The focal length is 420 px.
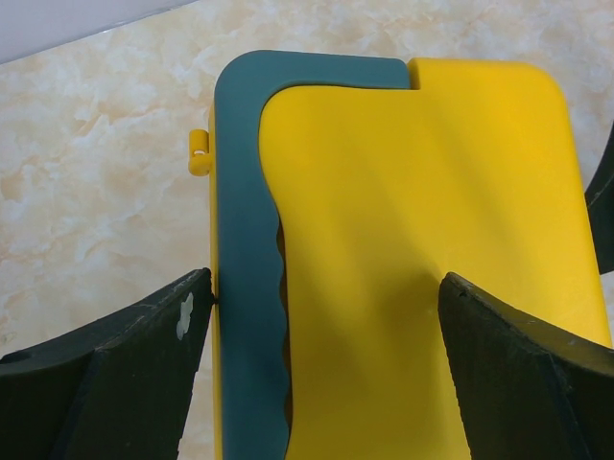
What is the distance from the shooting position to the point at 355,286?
143 millimetres

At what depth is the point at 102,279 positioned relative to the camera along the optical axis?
285mm

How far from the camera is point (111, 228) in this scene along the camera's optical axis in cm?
29.2

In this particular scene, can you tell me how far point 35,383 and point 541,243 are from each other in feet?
0.535

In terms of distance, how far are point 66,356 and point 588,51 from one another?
46.1 cm

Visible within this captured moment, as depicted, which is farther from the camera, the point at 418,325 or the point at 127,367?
the point at 418,325

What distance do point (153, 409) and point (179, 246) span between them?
20.1 centimetres

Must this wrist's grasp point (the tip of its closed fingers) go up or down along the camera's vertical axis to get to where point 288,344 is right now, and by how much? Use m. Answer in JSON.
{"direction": "down", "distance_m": 0.019}

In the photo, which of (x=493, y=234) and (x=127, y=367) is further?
(x=493, y=234)

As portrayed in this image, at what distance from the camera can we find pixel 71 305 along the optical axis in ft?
0.916

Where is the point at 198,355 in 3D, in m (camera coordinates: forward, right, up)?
(0.139, -0.036, -0.042)

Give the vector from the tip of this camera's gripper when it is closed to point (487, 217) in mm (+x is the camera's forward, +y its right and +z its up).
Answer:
(7, 64, 24)

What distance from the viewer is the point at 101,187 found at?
0.972 ft

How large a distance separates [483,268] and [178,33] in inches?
11.56

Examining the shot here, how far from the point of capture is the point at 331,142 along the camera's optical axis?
15.1 cm

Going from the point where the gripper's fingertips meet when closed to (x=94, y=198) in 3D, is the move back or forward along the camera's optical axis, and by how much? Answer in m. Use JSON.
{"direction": "forward", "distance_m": 0.145}

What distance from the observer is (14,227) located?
28.5 centimetres

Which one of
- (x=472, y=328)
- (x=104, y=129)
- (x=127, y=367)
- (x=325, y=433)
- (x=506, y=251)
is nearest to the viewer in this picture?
(x=127, y=367)

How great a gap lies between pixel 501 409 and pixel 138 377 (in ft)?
0.274

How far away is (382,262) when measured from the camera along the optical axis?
0.146 metres

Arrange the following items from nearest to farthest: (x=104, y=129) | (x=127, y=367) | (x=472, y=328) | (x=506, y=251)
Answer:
(x=127, y=367) → (x=472, y=328) → (x=506, y=251) → (x=104, y=129)

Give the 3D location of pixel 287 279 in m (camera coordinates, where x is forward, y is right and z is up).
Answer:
(0.141, -0.006, -0.017)

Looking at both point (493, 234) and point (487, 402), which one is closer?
point (487, 402)

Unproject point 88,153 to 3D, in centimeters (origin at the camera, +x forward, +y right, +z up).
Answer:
(30.0, -15.6, 5.5)

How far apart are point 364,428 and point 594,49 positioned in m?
0.412

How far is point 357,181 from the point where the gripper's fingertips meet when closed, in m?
0.039

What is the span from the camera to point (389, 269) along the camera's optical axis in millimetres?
146
